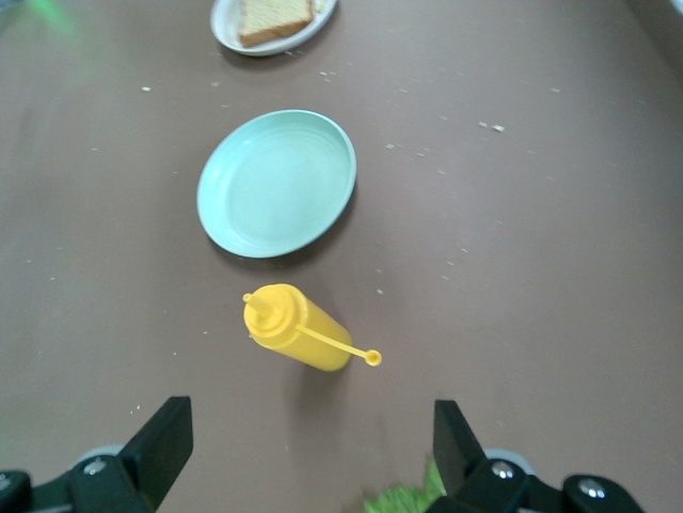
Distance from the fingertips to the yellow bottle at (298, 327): 0.125 metres.
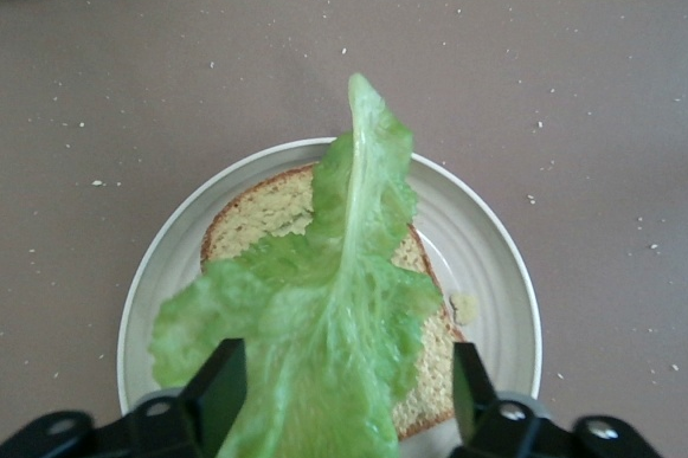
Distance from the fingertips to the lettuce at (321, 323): 0.018 metres.
